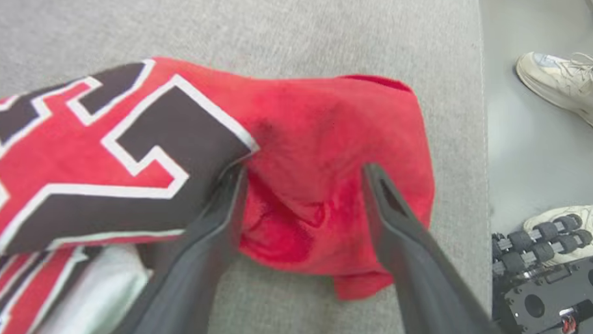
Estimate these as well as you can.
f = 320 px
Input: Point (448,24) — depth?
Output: 275 millimetres.
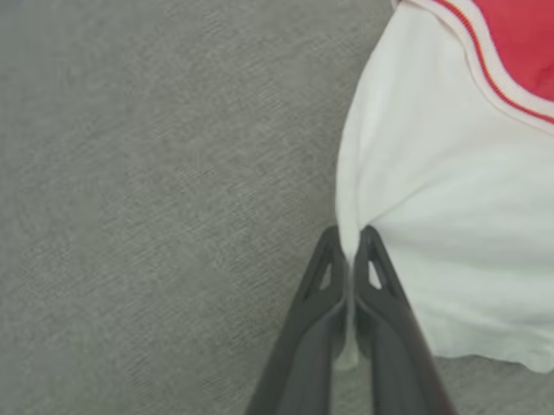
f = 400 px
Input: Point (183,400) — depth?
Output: 170 millimetres.
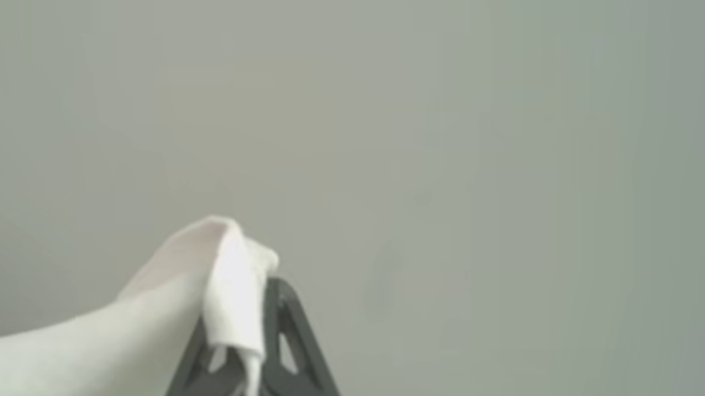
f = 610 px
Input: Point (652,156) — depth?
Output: 380 millimetres.
